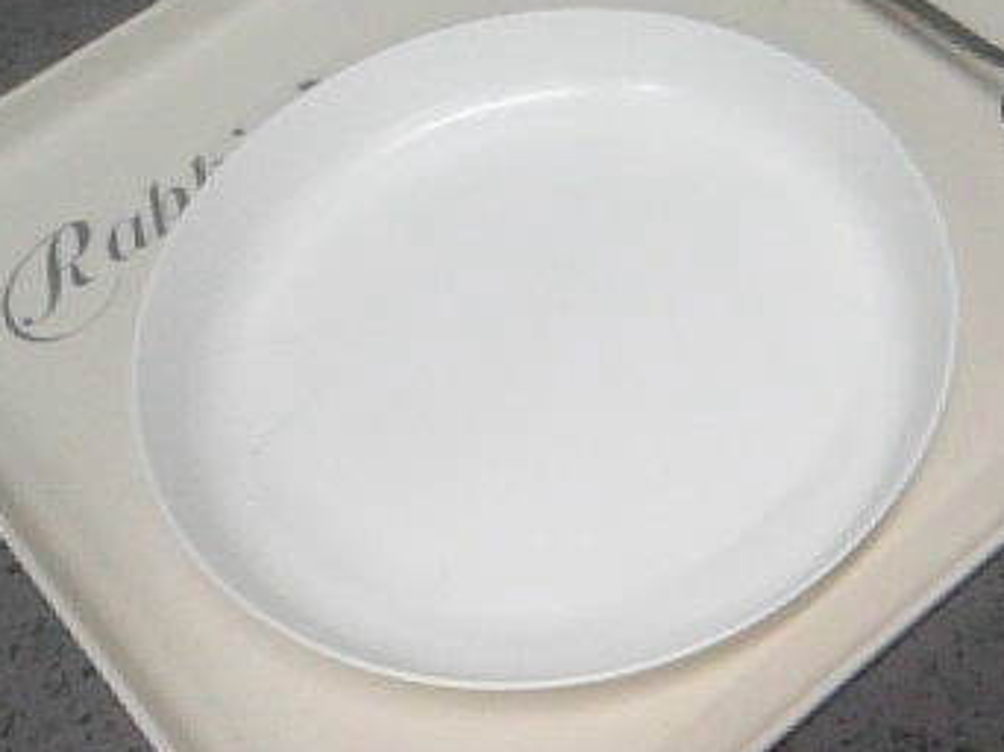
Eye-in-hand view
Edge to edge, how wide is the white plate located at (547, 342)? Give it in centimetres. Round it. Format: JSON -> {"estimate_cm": 18}
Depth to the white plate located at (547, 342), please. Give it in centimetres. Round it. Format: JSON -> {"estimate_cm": 34}
